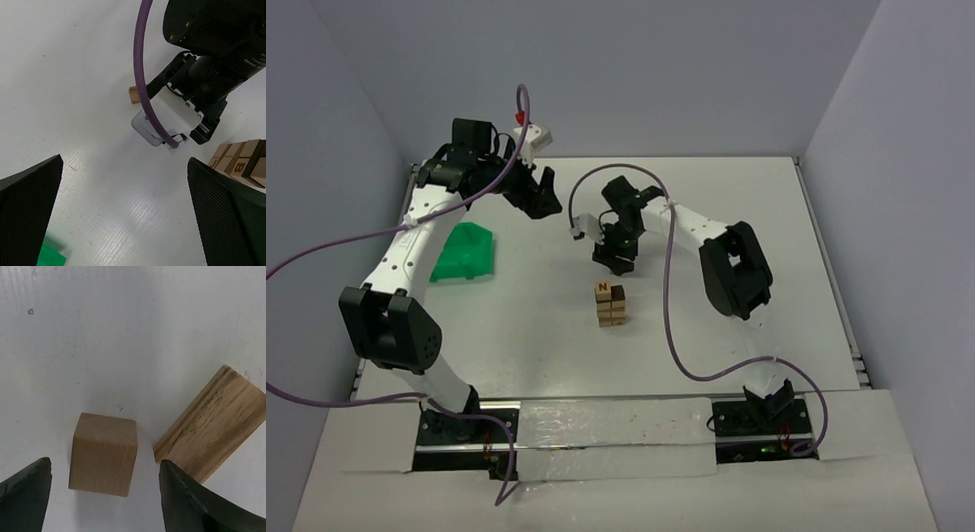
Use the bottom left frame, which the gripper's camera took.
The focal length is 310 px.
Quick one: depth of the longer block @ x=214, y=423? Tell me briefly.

I'd estimate 15 cm.

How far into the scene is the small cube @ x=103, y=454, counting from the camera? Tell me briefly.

14 cm, roughly.

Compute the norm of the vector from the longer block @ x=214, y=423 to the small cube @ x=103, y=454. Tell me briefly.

About 6 cm apart.

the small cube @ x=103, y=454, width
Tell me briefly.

I'd say 3 cm.

